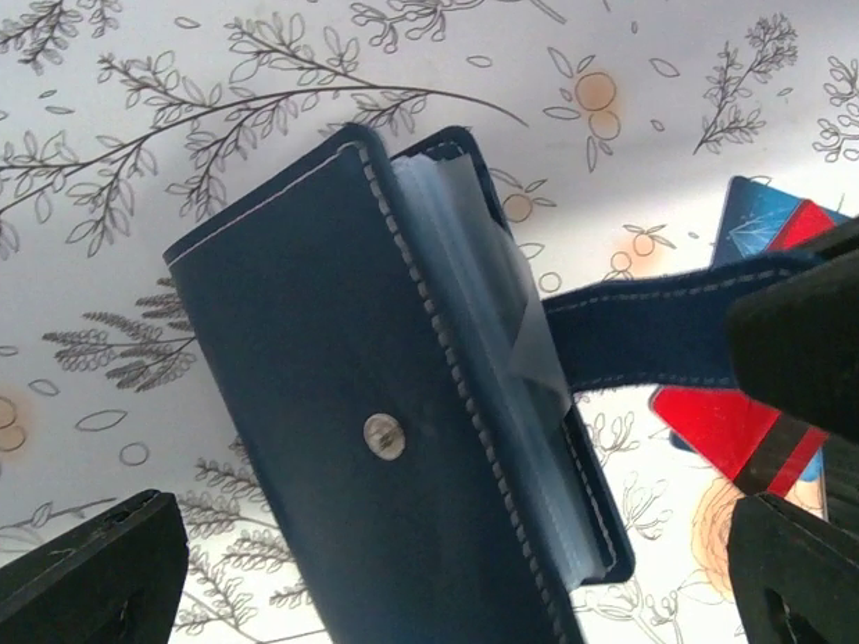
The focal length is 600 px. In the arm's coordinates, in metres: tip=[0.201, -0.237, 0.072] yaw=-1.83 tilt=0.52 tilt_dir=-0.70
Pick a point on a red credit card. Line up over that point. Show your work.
Red credit card: at (758, 443)
Spot straight below the gripper: (442, 503)
Error right in the image ~ 0.109 m
Error up in the image ~ -0.005 m, ignoring height (the point only appears above the landing spot because of the viewpoint)
Image right, in the arm's axes = (cos(yaw), sin(yaw)) = (cos(-1.83), sin(-1.83)) = (-0.256, -0.967)
Image up, in the arm's axes = (-sin(yaw), cos(yaw)) = (0.967, -0.256)
Move = error right * image right + error up * image up = 0.109 * (-0.256, -0.967) + (-0.005) * (0.967, -0.256) = (-0.033, -0.104) m
New position = tip + move = (0.201, -0.237) + (-0.033, -0.104) = (0.168, -0.341) m
Length of the move = sqrt((-0.033)**2 + (-0.104)**2) = 0.109 m
Lined up before the move (within 0.02 m)? 0.109 >= 0.02, so no
